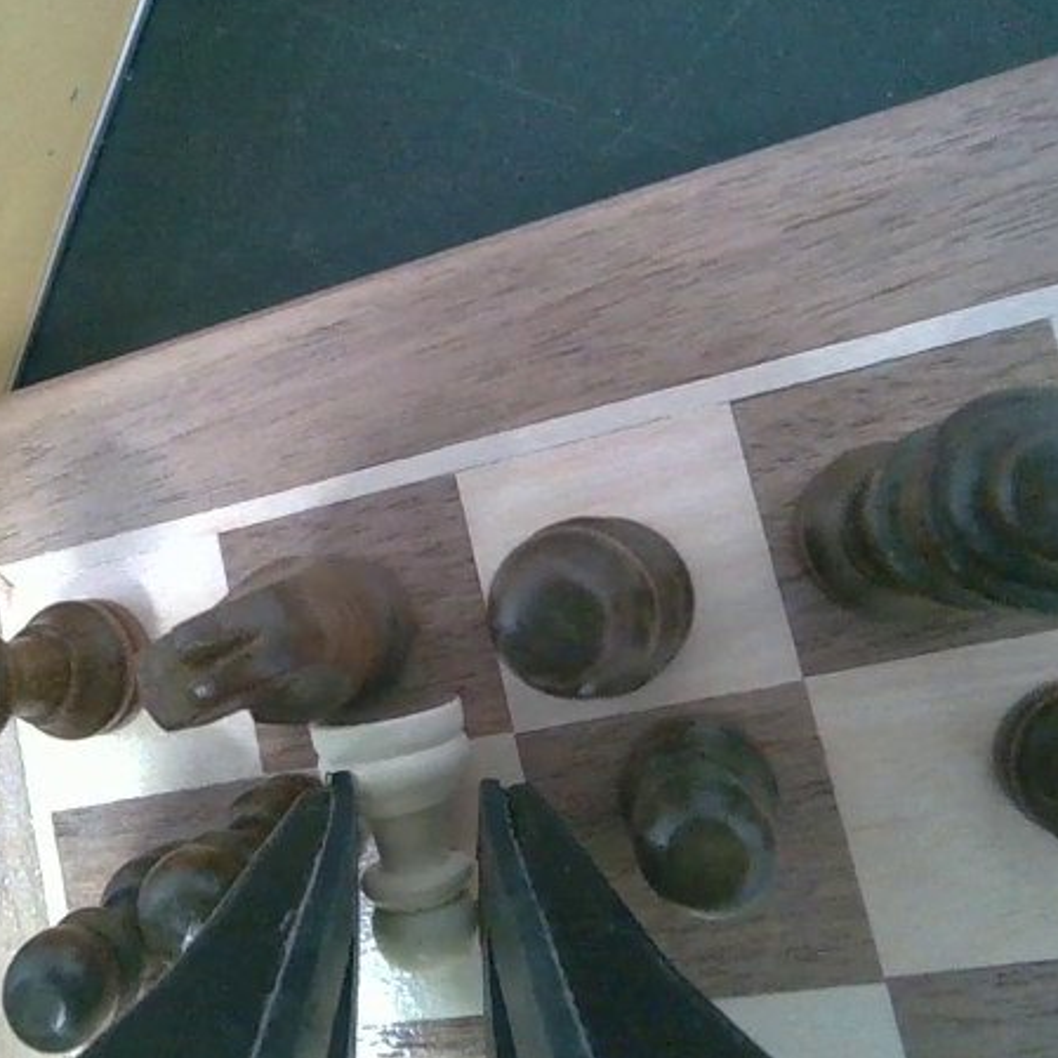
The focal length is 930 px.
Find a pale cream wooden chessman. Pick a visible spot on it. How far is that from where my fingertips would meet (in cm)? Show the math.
Where the fingertips would meet: pixel (420, 835), depth: about 9.6 cm
Pale cream wooden chessman: pixel (406, 759), depth: about 9.1 cm
Ahead = object depth - fingertip depth = 9.1 - 9.6 = -0.5 cm
Right of the fingertips: about -0.1 cm
Down from the fingertips: about -0.9 cm
Total distance = sqrt(ahead^2 + right^2 + down^2) = sqrt((-0.5)^2 + (-0.1)^2 + (-0.9)^2) = 1.0 cm
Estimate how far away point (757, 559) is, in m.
0.10
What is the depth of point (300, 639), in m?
0.07
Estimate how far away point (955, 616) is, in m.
0.09
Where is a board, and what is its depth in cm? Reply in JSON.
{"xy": [924, 936], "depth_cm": 8.9}
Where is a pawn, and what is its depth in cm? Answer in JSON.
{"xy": [594, 599], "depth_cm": 6.1}
